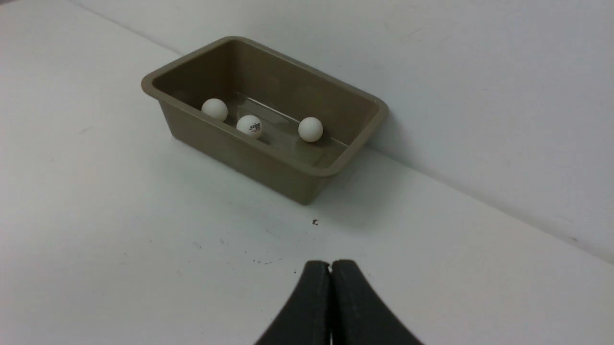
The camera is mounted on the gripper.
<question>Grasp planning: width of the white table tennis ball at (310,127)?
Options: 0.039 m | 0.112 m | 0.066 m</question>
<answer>0.039 m</answer>
